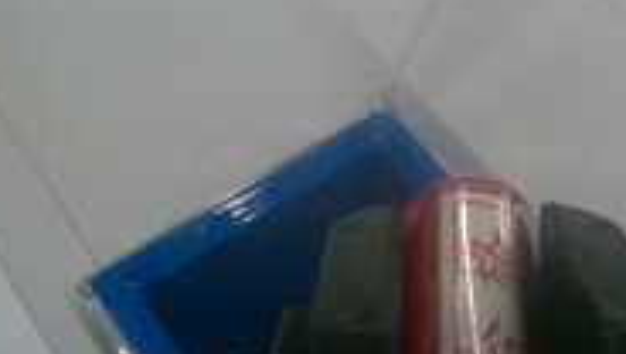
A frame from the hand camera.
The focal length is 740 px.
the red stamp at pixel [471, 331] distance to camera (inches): 3.4
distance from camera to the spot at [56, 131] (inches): 8.2
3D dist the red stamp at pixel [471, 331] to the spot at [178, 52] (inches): 6.1
